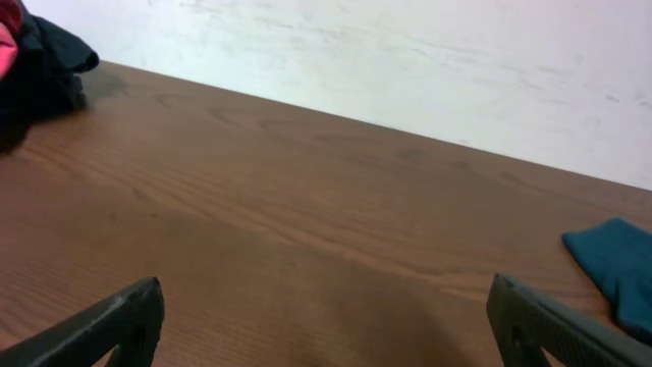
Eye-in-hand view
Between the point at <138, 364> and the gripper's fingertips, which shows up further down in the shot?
the point at <138, 364>

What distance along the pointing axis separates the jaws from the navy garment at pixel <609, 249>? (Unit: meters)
0.239 meters

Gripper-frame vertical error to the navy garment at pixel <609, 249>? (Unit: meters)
0.154 meters down

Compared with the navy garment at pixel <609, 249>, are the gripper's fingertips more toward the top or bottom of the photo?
bottom

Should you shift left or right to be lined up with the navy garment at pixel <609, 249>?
right

